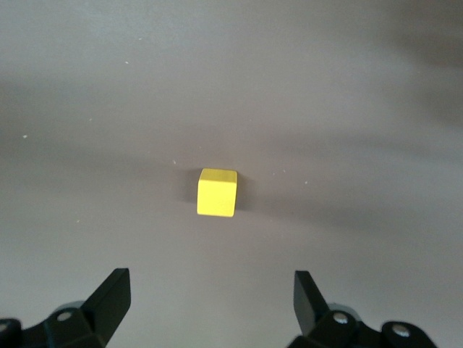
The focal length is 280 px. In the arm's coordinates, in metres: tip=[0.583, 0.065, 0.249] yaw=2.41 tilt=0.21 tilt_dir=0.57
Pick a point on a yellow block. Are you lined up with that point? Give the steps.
Yellow block: at (218, 184)
Spot straight below the gripper: (233, 161)
Offset right in the picture ≈ -0.019 m
Offset up in the picture ≈ -0.017 m
Picture right, in the arm's axes = (cos(yaw), sin(yaw)) = (cos(2.41), sin(2.41)) = (-0.744, 0.668)
Picture up, in the arm's axes = (-sin(yaw), cos(yaw)) = (-0.668, -0.744)
Move = offset right · picture right + offset up · picture up = -0.019 · (-0.744, 0.668) + (-0.017) · (-0.668, -0.744) = (0.025, 0.000) m
Target = tip + move = (0.583, 0.065) + (0.025, 0.000) = (0.608, 0.065) m
Length of the move = √(0.025² + 0.000²) = 0.025 m
Lined up (within 0.02 m)? 0.025 ≥ 0.02, so no
